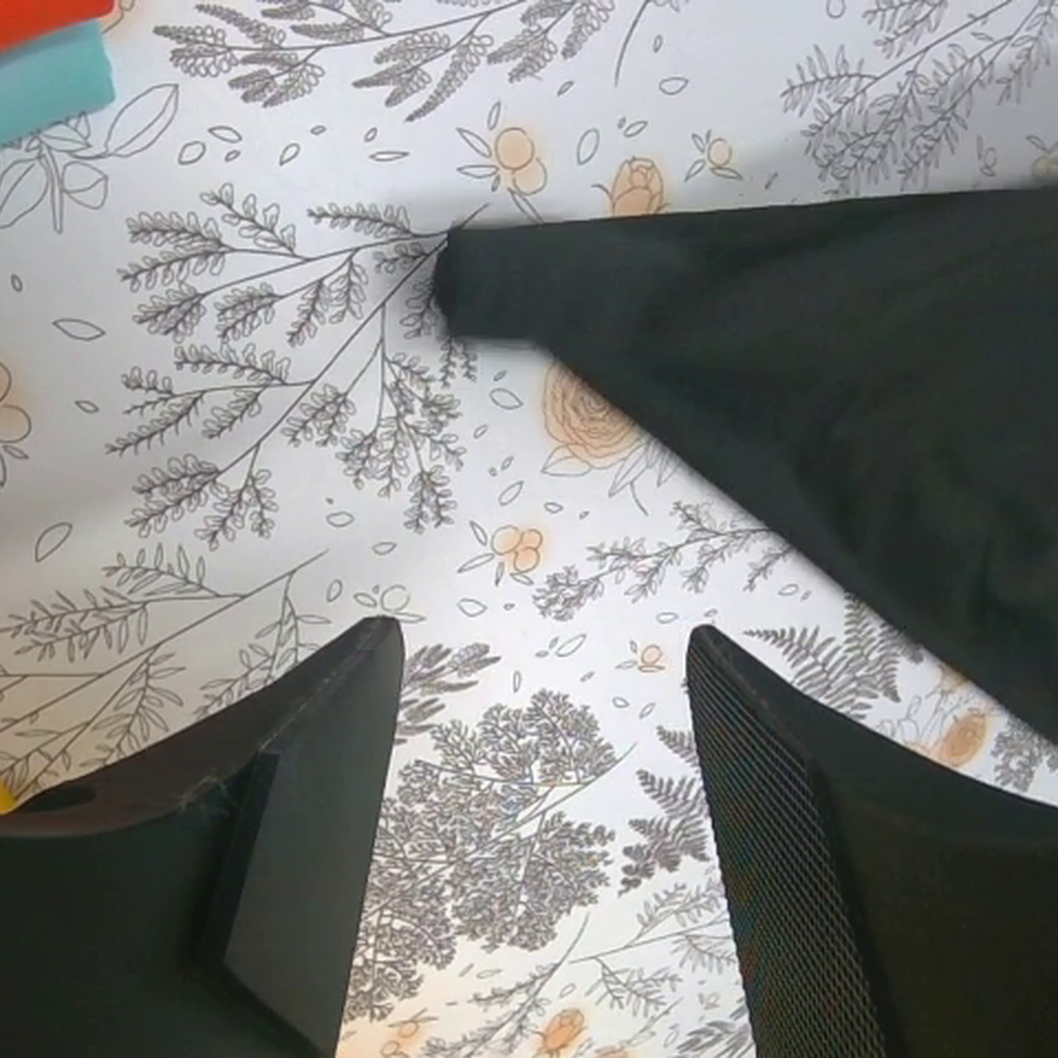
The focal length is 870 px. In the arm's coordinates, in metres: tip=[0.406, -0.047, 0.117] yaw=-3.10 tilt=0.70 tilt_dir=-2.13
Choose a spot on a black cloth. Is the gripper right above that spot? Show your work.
Black cloth: at (986, 397)
Where the gripper would land: (379, 498)
Offset right in the picture: about 0.228 m
Offset up in the picture: about 0.015 m
Picture right, in the arm's axes = (cos(yaw), sin(yaw)) = (cos(-3.10), sin(-3.10)) = (-0.999, -0.042)
Picture up, in the arm's axes = (-sin(yaw), cos(yaw)) = (0.042, -0.999)
Move = offset right * picture right + offset up * picture up = 0.228 * (-0.999, -0.042) + 0.015 * (0.042, -0.999) = (-0.227, -0.025) m
Target = tip + move = (0.406, -0.047) + (-0.227, -0.025) = (0.179, -0.072) m
Length of the move = sqrt((-0.227)^2 + (-0.025)^2) = 0.228 m
Lined up (within 0.02 m)? 0.228 >= 0.02, so no
